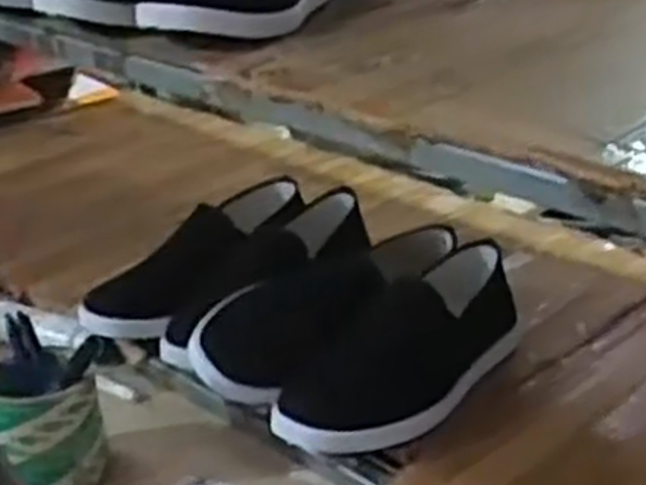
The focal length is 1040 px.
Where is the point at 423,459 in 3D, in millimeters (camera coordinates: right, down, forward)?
(80, 173, 815)

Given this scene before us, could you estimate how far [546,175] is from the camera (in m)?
0.56

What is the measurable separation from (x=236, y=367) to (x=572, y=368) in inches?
12.34

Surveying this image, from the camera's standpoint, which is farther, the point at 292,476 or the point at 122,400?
the point at 122,400

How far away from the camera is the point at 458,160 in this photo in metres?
0.60

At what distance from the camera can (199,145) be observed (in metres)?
1.61

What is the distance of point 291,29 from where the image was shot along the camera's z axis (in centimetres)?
88.2

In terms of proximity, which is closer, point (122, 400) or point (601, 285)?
point (122, 400)

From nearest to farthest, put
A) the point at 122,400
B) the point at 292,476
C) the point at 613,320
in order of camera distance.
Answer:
the point at 292,476 → the point at 122,400 → the point at 613,320

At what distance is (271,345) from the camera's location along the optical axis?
33.77 inches

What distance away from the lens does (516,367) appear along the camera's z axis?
3.142 ft

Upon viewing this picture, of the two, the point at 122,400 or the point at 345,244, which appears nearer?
the point at 122,400

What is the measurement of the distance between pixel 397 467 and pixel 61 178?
29.55 inches

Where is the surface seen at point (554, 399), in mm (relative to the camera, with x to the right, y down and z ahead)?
(201, 136, 880)

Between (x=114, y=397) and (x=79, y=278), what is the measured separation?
0.22m

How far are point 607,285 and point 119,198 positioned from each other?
1.987ft

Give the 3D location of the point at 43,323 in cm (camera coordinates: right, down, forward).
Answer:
(-27.0, 7.9, 103.6)

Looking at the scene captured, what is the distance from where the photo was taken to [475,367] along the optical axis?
89.8 cm

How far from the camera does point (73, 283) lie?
1120 millimetres

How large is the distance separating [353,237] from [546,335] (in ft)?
0.72

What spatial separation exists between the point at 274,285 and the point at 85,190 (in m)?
0.55

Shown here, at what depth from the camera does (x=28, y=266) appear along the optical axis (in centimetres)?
116.4

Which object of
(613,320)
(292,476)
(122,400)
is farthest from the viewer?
(613,320)
